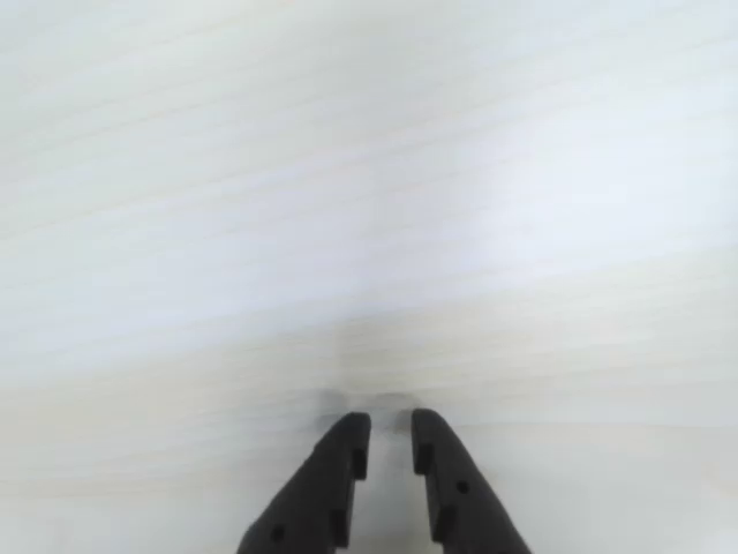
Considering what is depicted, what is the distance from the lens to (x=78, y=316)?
142mm

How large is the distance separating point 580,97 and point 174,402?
15.4 cm

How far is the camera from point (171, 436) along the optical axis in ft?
0.443

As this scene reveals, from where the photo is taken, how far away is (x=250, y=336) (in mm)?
130

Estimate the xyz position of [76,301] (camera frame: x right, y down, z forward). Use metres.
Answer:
(-0.092, 0.000, 0.142)

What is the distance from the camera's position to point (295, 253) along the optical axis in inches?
5.01

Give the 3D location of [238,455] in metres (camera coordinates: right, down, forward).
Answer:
(-0.032, 0.050, 0.131)

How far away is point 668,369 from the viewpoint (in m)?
0.109

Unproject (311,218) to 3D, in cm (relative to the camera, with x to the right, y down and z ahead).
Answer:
(-0.8, -2.7, 12.6)

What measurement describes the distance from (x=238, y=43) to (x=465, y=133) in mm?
79

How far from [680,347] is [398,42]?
11.8 cm

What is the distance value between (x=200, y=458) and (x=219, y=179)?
9.2cm

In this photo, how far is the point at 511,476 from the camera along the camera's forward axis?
116 millimetres

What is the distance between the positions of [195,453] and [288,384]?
40 mm

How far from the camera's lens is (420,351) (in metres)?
0.121

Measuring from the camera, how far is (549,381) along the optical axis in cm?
11.4

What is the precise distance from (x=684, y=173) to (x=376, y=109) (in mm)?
87

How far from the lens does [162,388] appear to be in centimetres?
13.5
